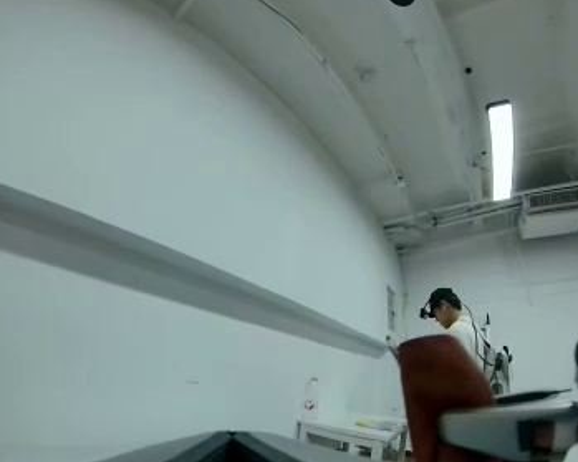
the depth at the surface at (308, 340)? around 1.59 m
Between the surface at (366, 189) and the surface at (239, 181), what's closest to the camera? the surface at (239, 181)
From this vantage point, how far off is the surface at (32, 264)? around 0.54 m
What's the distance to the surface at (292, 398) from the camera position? around 1.30 m
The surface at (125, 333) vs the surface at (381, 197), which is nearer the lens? the surface at (125, 333)
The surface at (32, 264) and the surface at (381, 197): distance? around 3.09 m
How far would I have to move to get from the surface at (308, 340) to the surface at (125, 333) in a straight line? around 1.21 m
